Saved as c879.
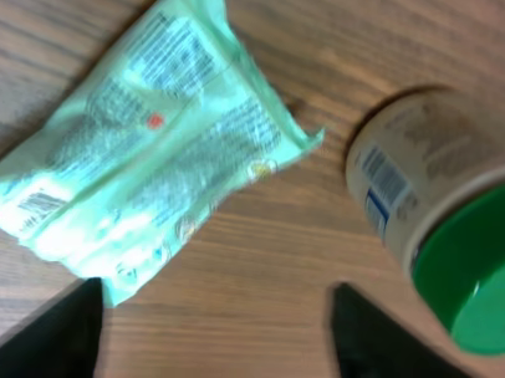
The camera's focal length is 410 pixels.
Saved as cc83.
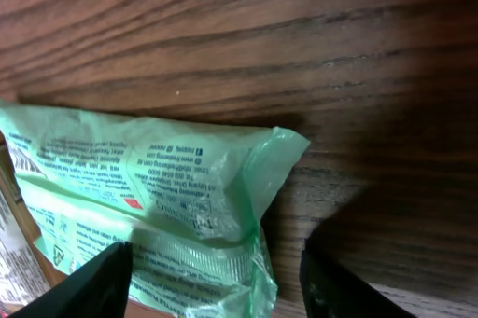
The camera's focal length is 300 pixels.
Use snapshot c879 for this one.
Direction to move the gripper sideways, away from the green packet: right.
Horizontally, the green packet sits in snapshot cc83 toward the left.
